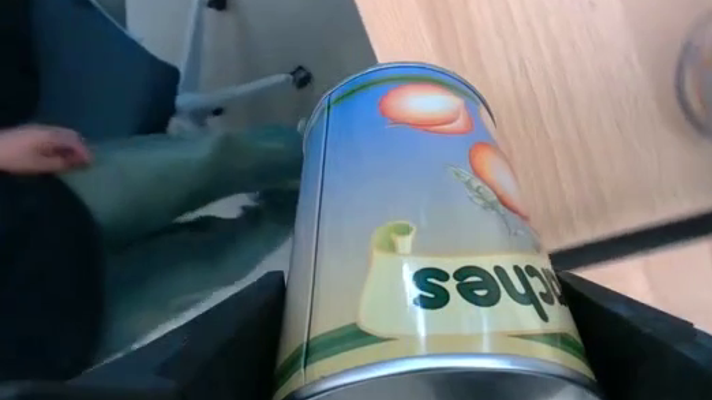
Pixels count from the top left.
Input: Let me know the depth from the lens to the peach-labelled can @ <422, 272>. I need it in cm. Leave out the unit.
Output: 8.2
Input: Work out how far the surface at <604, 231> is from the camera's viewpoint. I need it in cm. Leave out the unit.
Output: 20.4
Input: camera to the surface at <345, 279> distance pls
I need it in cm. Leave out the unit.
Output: 8.5
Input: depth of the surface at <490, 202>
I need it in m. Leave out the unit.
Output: 0.096
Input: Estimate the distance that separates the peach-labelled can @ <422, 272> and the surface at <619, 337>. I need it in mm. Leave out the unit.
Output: 38
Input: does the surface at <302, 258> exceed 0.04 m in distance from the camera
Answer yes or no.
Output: Yes.
